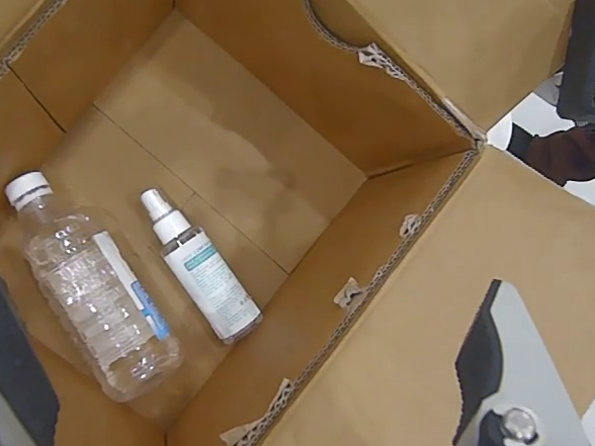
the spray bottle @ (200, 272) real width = 4.0 centimetres
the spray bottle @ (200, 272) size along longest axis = 14.0 centimetres
